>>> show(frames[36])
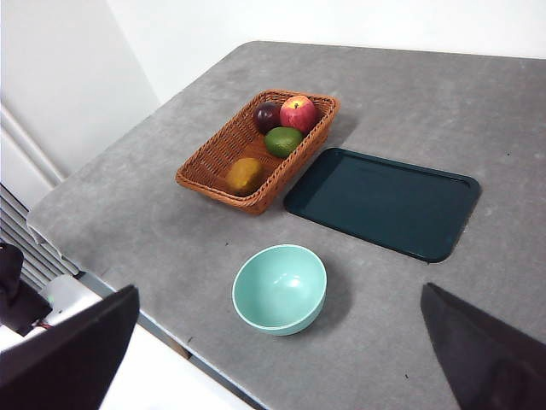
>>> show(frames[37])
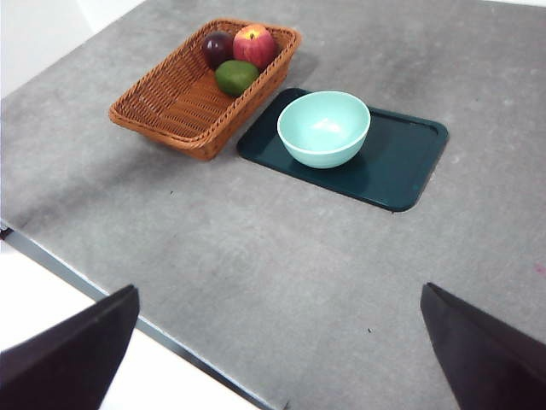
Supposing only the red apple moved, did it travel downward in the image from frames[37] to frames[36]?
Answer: yes
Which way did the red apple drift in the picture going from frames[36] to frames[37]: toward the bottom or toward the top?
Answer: toward the top
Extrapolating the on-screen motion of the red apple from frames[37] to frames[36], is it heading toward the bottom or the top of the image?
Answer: the bottom
